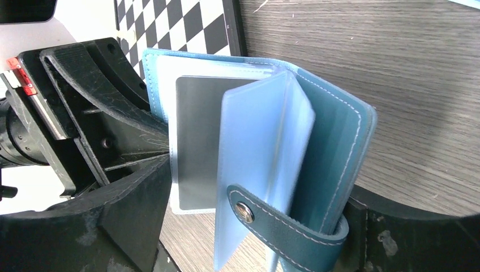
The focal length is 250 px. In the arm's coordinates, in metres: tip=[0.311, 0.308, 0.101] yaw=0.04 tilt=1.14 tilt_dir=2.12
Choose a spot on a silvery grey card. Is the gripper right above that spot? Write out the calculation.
Silvery grey card: at (195, 142)
Going straight down, the gripper lands at: (310, 159)
Offset right in the image ≈ -0.006 m
Offset up in the image ≈ 0.013 m
Image right, in the arm's axes = (cos(yaw), sin(yaw)) = (cos(0.04), sin(0.04)) = (0.999, 0.040)
Image up, in the arm's axes = (-sin(yaw), cos(yaw)) = (-0.040, 0.999)
Move = offset right · image right + offset up · image up = -0.006 · (0.999, 0.040) + 0.013 · (-0.040, 0.999) = (-0.007, 0.013) m
Goal = tip + move = (0.311, 0.308) + (-0.007, 0.013) = (0.304, 0.321) m
Length of the move = √((-0.007)² + 0.013²) = 0.015 m
Lined up (within 0.02 m)? 0.015 < 0.02, so yes
